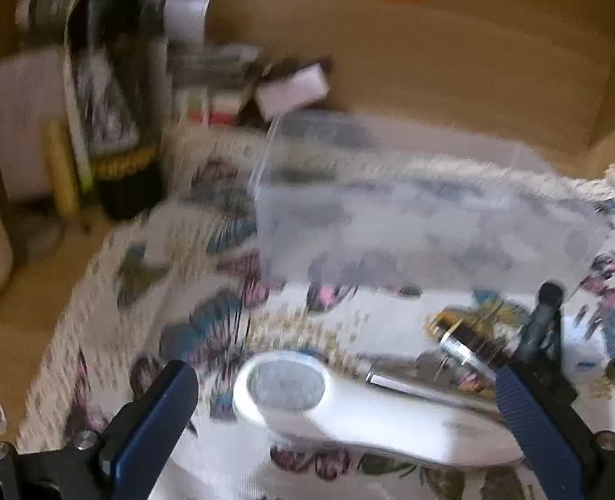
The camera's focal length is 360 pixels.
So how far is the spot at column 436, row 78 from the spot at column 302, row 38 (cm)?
17.8 cm
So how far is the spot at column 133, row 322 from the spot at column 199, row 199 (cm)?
14.0 cm
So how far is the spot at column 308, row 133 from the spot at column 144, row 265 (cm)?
19.9 cm
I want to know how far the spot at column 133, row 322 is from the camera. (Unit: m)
0.205 m
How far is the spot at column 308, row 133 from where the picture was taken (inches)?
13.5 in
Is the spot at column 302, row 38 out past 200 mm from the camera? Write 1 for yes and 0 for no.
1
